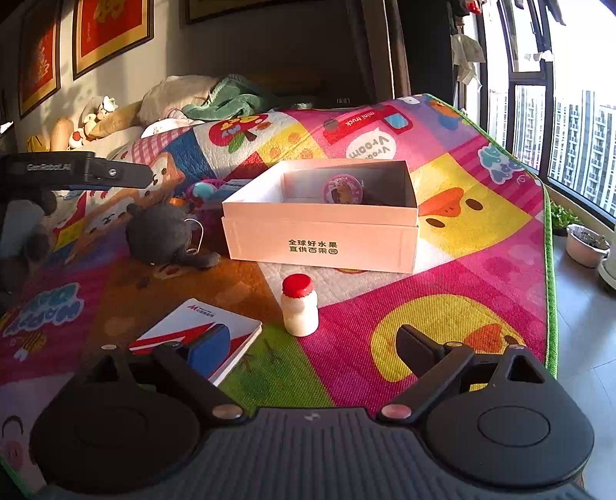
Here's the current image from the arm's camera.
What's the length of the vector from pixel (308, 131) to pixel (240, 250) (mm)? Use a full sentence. The distance of pixel (308, 131) from pixel (240, 250) is about 292 mm.
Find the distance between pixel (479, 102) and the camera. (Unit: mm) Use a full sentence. Pixel (479, 102) has a depth from the camera of 2714 mm.
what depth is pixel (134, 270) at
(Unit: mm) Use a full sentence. The distance between the lens and pixel (134, 270) is 316 mm.
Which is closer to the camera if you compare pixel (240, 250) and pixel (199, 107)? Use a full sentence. Of pixel (240, 250) and pixel (199, 107), nearest the camera position is pixel (240, 250).
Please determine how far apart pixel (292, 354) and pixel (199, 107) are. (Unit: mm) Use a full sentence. The estimated distance from pixel (199, 107) to pixel (292, 354) is 1035 mm.
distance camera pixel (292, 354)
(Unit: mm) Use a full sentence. The camera sees pixel (292, 354) at a depth of 199 mm.
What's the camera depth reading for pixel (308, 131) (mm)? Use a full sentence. The image puts pixel (308, 131) at a depth of 485 mm.
